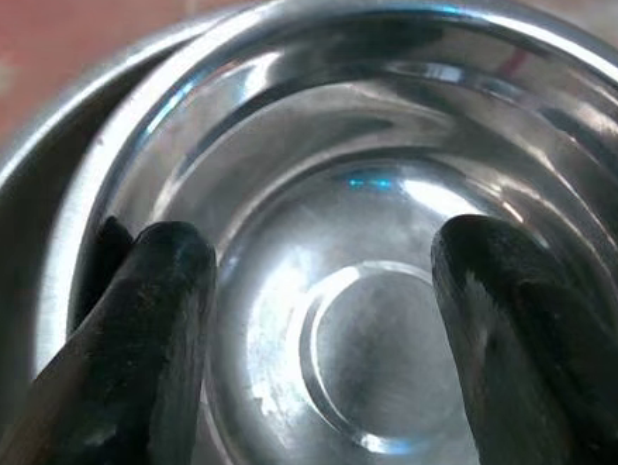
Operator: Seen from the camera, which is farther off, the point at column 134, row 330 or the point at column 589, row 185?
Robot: the point at column 589, row 185
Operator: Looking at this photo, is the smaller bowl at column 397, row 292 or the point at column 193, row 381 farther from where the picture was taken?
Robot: the smaller bowl at column 397, row 292
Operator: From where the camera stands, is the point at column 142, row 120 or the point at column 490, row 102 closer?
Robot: the point at column 142, row 120
